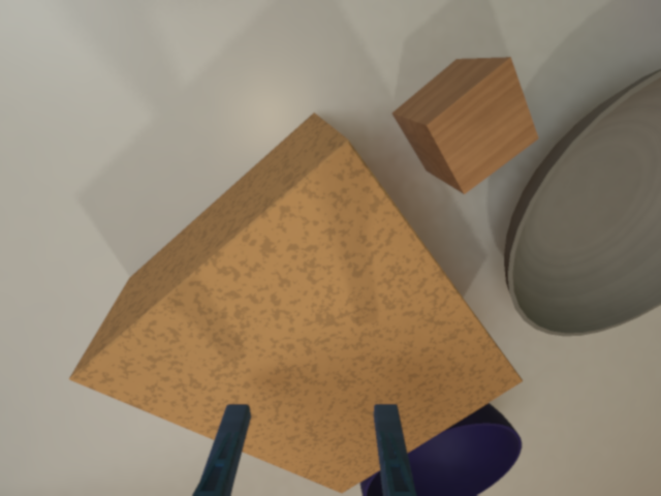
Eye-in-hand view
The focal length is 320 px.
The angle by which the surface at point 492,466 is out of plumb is 5 degrees.
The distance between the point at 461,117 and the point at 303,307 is 11 cm.
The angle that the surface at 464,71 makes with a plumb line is 0 degrees.
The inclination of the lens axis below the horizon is 58 degrees.
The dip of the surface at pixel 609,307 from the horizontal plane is 56 degrees.
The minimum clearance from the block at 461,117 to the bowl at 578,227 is 2 cm.
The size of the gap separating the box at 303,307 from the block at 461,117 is 3 cm.
